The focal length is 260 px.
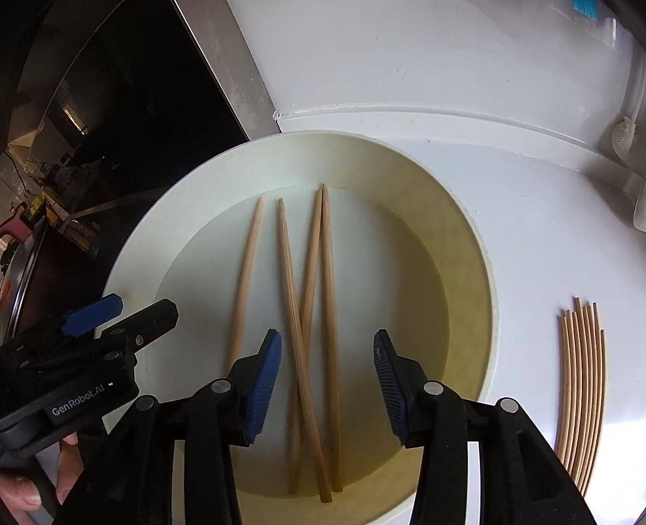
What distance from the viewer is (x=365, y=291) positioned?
17.5 cm

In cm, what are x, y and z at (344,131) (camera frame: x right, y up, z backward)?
(2.7, 16.5, -29.8)

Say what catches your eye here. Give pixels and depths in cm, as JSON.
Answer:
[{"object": "wide round cream plastic basin", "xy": [473, 251], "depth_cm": 11.6}]

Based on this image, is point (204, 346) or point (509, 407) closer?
point (509, 407)

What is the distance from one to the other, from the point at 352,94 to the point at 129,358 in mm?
321

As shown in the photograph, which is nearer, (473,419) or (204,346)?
(473,419)

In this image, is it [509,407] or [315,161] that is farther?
[315,161]

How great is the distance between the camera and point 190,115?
9.09 inches

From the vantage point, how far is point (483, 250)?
0.359 feet

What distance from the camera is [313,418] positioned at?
0.457 feet

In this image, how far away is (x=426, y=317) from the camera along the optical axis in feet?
0.513

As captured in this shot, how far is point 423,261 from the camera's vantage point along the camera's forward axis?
0.176m

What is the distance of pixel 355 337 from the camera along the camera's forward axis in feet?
0.529

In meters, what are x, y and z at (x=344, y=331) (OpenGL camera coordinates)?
(0.014, -0.044, -0.165)

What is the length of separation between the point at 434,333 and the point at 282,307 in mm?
106

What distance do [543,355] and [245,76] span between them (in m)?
0.390

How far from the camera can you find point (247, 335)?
0.586 ft

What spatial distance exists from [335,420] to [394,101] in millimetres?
318
